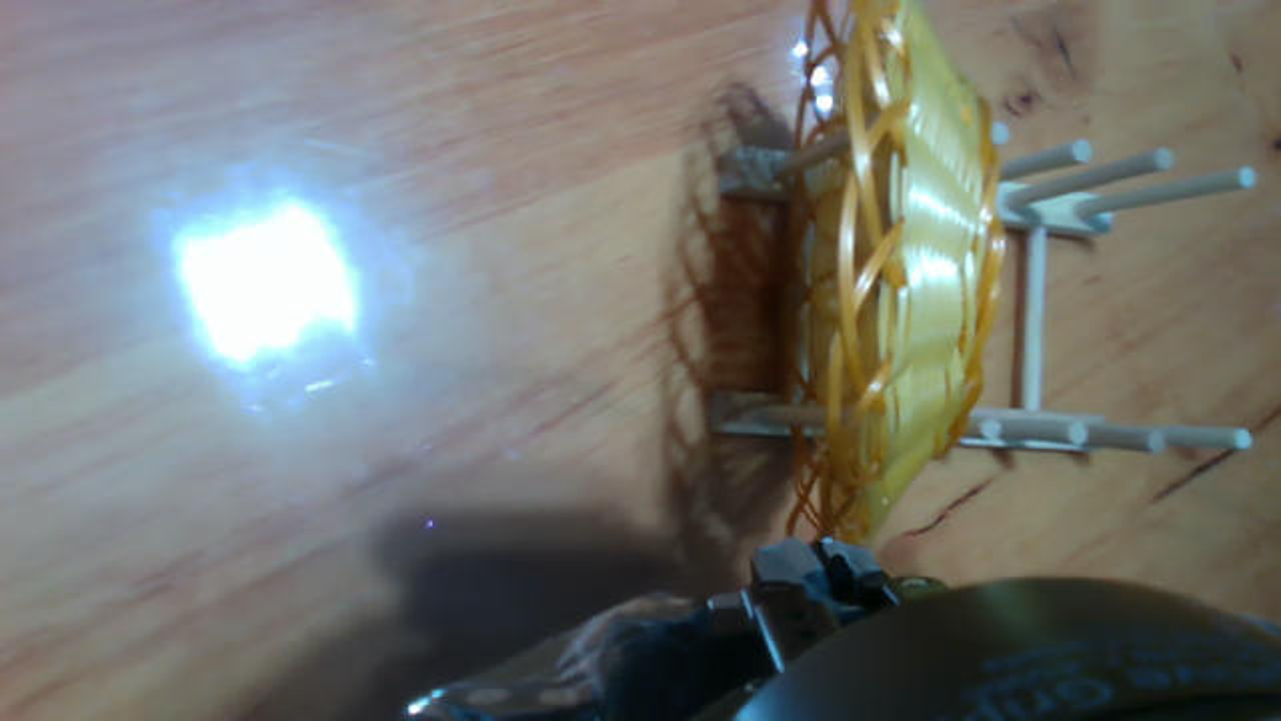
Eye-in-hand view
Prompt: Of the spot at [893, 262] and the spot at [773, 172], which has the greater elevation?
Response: spot at [893, 262]

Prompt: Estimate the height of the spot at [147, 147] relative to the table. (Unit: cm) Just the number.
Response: 0.0

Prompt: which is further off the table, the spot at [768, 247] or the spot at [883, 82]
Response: spot at [883, 82]

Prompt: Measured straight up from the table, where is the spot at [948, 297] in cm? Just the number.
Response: 18.6

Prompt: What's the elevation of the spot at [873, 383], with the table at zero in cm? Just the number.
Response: 19.2

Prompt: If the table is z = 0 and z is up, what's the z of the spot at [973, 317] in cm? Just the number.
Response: 18.1

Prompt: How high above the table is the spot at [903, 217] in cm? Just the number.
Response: 20.0

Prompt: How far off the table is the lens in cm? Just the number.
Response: 39.0

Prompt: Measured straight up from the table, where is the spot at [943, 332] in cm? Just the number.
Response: 18.4

